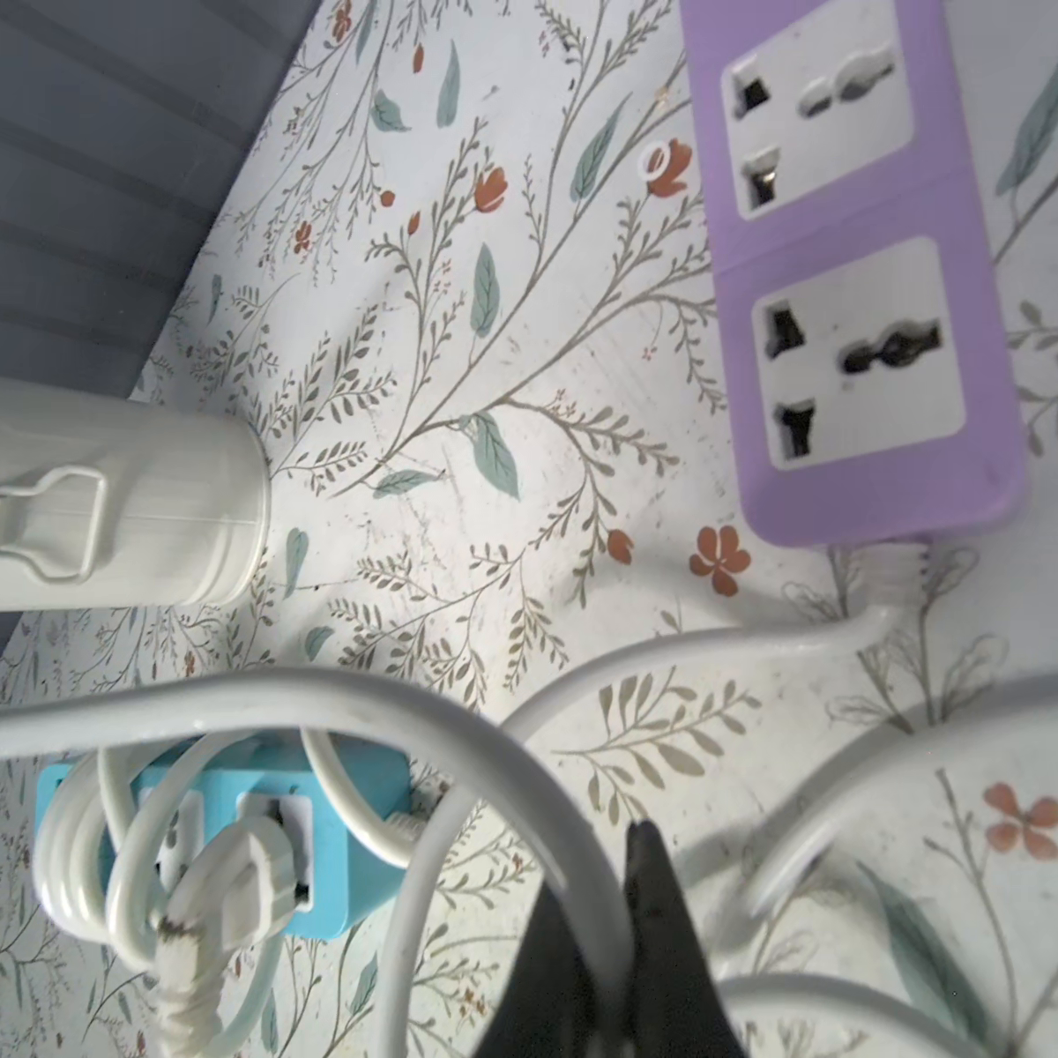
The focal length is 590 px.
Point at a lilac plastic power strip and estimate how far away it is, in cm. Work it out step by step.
Location: (842, 226)
Opposite edges: (714, 279), (988, 246)
Apparent span = √((988 - 714)² + (279 - 246)²) = 276 px
Physical span ≈ 4.9 cm
Depth = focal length · physical span / apparent span = 590 · 4.9 / 276 = 10.5 cm
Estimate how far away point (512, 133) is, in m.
0.203
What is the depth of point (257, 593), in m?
0.285
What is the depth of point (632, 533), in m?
0.169
